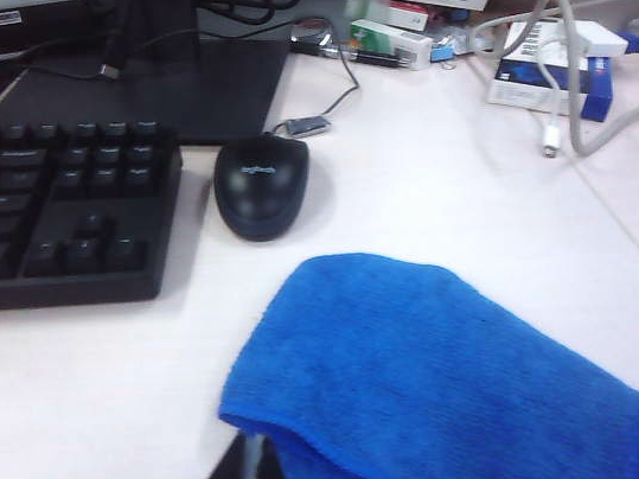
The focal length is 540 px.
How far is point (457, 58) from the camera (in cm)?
56.0
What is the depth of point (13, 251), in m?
0.27
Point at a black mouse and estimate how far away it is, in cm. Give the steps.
Pixel: (261, 184)
Opposite edges: (212, 180), (305, 193)
Apparent span = √((305 - 212)² + (193 - 180)²) = 94 px
True span ≈ 5.7 cm
Depth = focal length · true span / apparent span = 540 · 5.7 / 94 = 32.7 cm
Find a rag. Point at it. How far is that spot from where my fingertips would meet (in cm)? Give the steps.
Where the fingertips would meet: pixel (252, 442), depth ≈ 9.5 cm
Rag: pixel (449, 381), depth ≈ 22.0 cm
Ahead = object depth - fingertip depth = 22.0 - 9.5 = 12.5 cm
Right of the fingertips ≈ 6.8 cm
Down from the fingertips ≈ 2.5 cm
Total distance = √(ahead² + right² + down²) = √(12.5² + 6.8² + 2.5²) = 14.4 cm
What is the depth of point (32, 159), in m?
0.32
